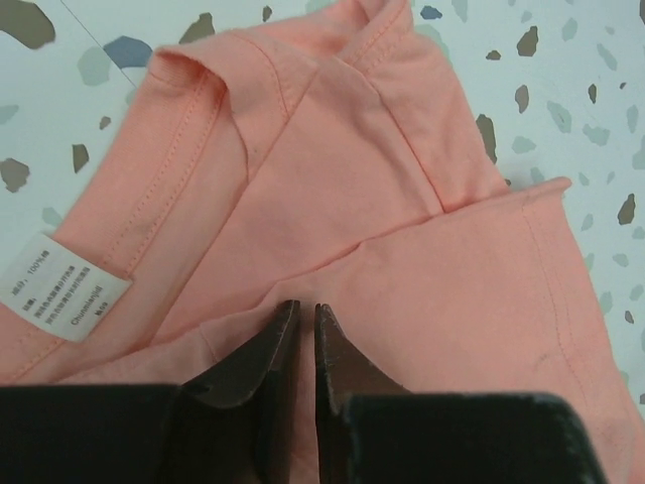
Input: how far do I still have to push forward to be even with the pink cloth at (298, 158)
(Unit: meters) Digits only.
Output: 0.05
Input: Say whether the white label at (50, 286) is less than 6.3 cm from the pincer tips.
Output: Nope.
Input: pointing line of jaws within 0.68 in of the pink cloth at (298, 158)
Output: Nope.
